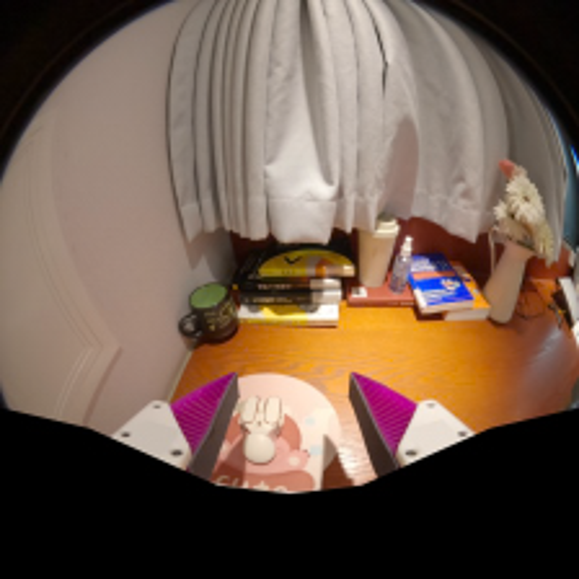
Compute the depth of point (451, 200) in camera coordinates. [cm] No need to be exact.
37 cm

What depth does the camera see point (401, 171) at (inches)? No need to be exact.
14 in

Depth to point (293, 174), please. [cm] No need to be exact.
31 cm

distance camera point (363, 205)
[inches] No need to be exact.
14 in

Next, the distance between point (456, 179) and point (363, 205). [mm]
240 mm

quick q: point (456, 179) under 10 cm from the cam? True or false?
False

